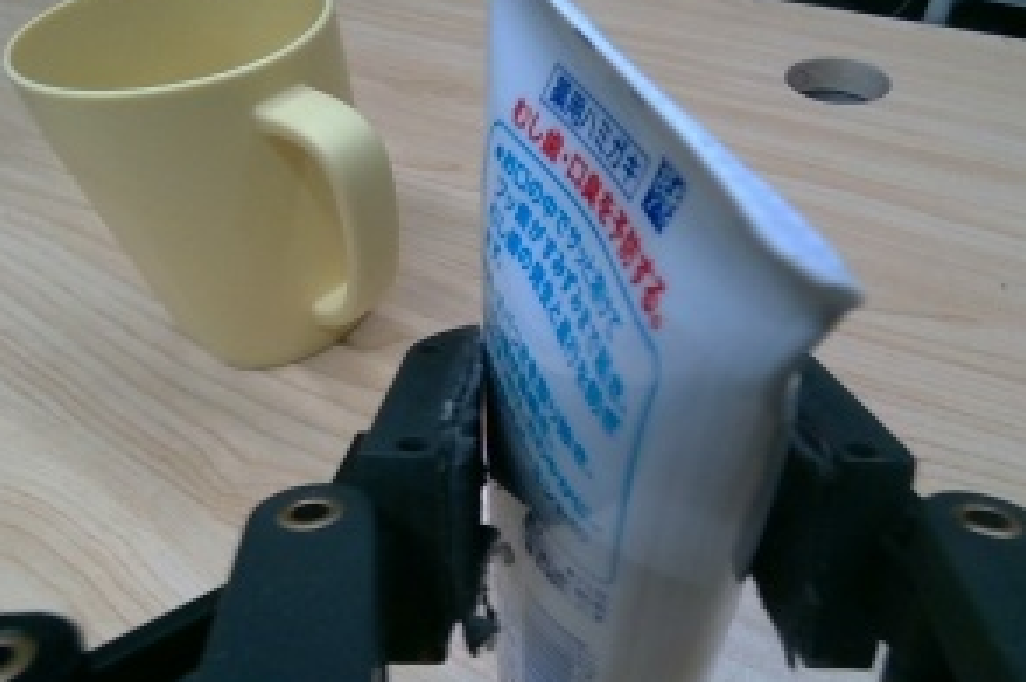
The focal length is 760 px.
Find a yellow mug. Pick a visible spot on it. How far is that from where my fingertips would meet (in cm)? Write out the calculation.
Where the fingertips would meet: at (601, 411), depth ≈ 11.2 cm
Yellow mug: at (194, 96), depth ≈ 17.6 cm
Ahead = object depth − fingertip depth = 17.6 − 11.2 = 6.4 cm
Right of the fingertips ≈ -8.9 cm
Down from the fingertips ≈ -6.9 cm
Total distance = √(ahead² + right² + down²) = √(6.4² + (-8.9)² + (-6.9)²) = 13.0 cm
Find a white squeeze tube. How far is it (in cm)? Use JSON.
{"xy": [670, 288], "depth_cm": 6.4}
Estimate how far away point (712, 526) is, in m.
0.073
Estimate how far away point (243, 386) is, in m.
0.248
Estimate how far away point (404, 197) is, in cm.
31.8
